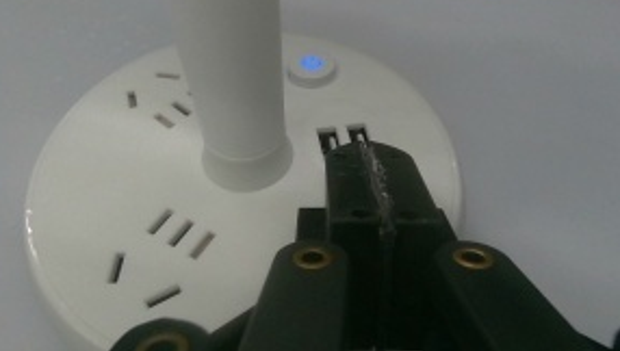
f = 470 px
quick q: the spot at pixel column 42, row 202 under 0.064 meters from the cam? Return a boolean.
False
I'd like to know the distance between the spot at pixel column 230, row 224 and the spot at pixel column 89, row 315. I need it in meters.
Around 0.036 meters.
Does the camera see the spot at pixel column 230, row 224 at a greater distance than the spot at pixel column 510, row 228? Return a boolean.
False
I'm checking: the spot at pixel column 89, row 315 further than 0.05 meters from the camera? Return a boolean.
True
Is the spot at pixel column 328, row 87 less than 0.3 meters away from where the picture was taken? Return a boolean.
True
